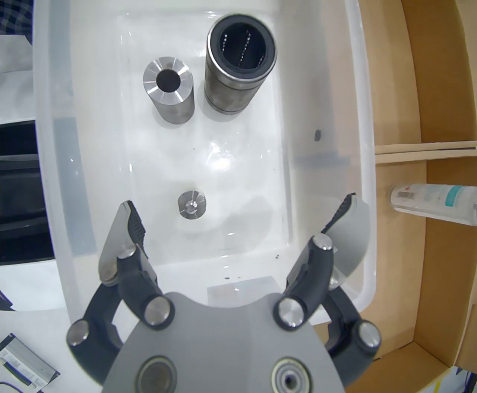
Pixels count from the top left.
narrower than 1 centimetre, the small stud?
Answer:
No.
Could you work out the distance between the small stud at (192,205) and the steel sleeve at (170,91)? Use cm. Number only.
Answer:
9.3
